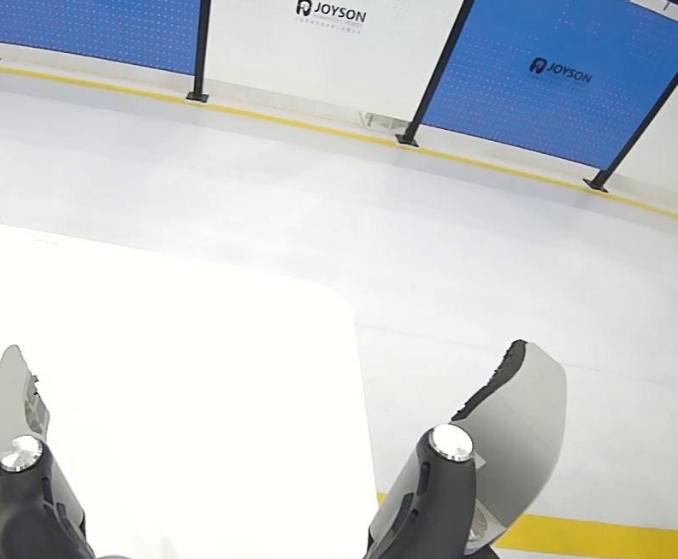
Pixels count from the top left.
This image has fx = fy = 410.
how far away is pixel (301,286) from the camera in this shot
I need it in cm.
It's roughly 48.3 cm from the lens.
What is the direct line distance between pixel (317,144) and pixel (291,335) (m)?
Around 2.311 m, point to point.
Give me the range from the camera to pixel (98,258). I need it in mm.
The camera is 423 mm from pixel (98,258).
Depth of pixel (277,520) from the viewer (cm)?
I'd estimate 28.3 cm.
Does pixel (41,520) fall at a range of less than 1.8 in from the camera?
no
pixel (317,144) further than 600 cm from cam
no
